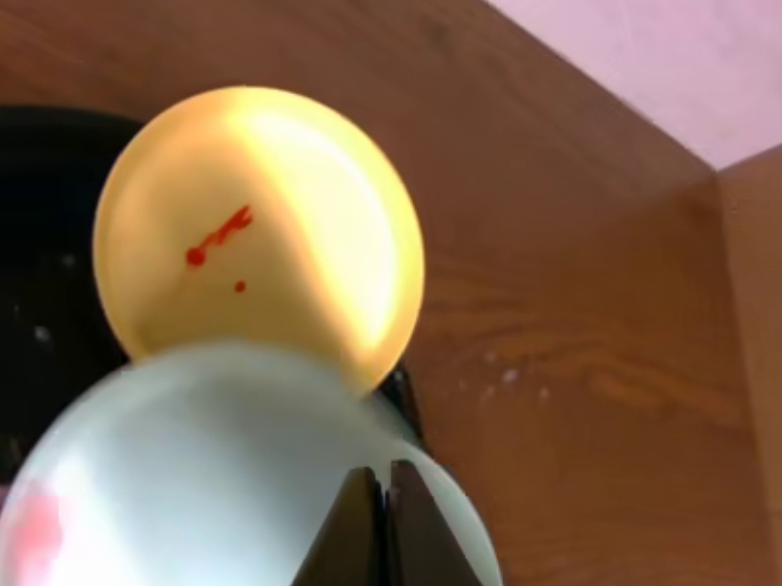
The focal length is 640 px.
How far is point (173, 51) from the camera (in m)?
0.386
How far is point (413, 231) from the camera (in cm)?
39.2
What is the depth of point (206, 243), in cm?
34.3
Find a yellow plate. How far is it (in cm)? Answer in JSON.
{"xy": [260, 245], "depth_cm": 36.1}
